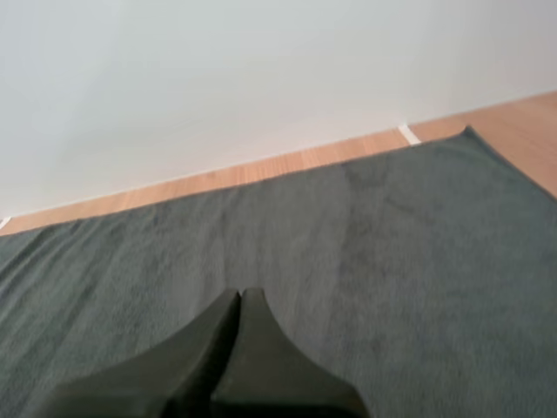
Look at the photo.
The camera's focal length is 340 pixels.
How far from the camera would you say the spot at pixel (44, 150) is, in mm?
~450 millimetres
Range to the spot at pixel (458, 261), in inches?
~11.1 inches
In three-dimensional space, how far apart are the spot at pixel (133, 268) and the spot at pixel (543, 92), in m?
~0.559 metres
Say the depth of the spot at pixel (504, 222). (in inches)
~12.2 inches
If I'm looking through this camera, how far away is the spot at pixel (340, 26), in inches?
~15.1 inches
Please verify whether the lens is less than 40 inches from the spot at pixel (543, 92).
yep
